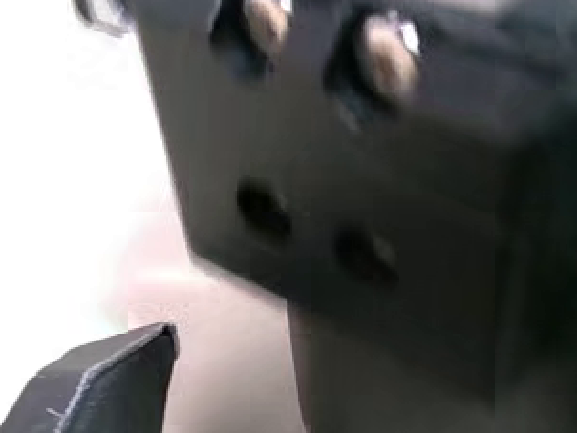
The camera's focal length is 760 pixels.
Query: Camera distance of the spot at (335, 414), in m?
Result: It's about 0.089m away.
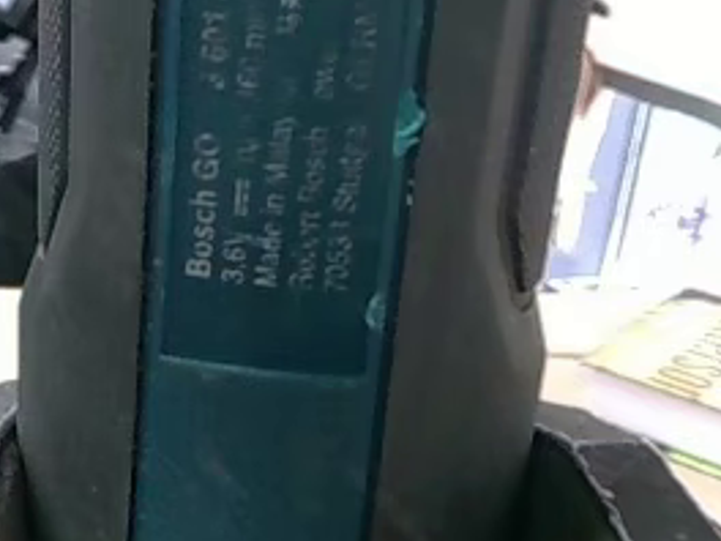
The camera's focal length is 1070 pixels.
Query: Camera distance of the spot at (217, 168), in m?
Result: It's about 0.062m away.
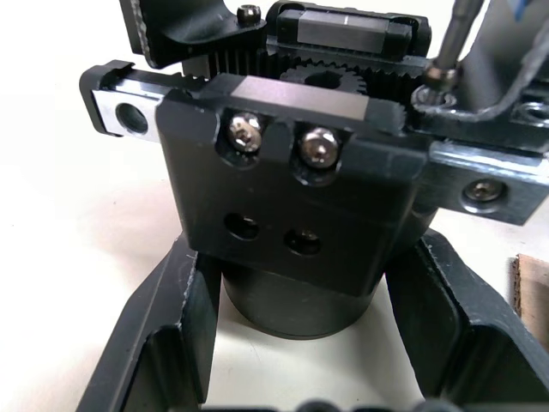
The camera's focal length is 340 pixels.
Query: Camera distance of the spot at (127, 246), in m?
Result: It's about 0.106m away.
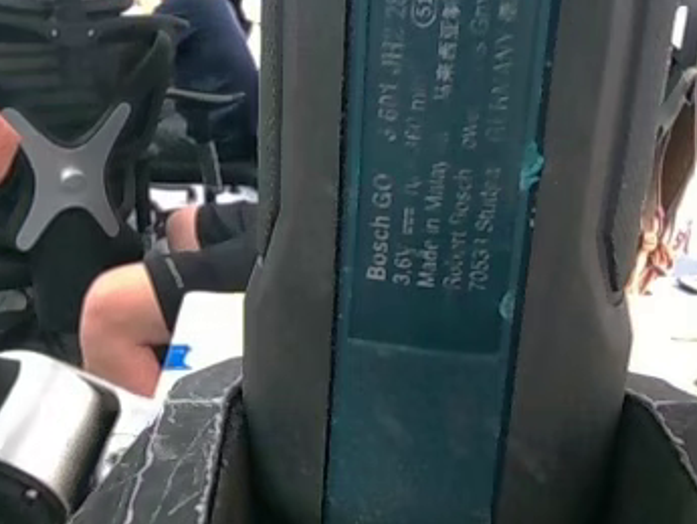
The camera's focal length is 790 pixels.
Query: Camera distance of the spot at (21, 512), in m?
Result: It's about 0.293m away.
